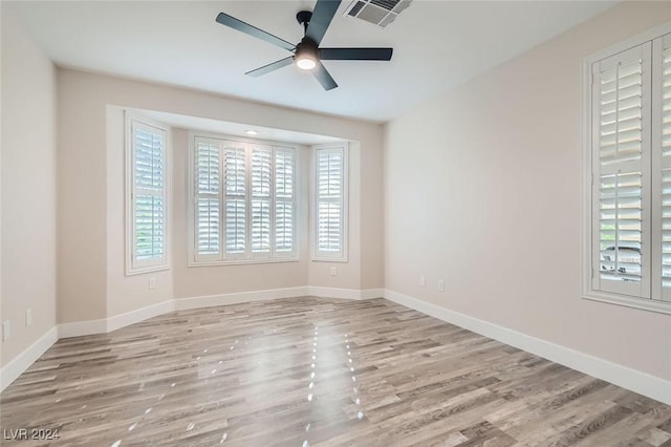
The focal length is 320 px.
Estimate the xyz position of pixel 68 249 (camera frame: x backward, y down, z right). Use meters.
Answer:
(-3.32, 0.27, -2.79)

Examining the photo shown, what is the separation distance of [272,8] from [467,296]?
337 cm

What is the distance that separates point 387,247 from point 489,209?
6.31 feet

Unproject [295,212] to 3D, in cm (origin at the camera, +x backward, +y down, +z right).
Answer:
(-521, -18, -66)

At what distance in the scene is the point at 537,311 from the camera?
2.91m

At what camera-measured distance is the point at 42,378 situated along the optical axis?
2477 mm

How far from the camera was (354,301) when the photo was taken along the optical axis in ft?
15.9

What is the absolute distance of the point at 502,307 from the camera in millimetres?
3230

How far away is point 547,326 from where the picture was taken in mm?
2834

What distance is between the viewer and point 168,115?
3857mm

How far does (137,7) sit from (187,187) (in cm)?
243

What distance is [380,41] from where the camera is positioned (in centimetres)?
280

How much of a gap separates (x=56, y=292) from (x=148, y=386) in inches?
70.7

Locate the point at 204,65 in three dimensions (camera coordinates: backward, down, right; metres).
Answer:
(-3.22, -1.60, -1.32)

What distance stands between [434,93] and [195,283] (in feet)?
13.4

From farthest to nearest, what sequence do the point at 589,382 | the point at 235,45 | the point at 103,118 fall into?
the point at 103,118, the point at 235,45, the point at 589,382

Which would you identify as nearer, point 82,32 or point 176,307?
point 82,32

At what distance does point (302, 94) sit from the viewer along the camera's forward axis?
12.9 feet

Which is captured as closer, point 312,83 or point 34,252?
point 34,252

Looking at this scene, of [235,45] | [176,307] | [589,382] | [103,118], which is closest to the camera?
[589,382]

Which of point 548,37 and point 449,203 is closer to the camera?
point 548,37

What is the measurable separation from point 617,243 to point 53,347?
16.3ft

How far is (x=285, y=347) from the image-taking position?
308 cm
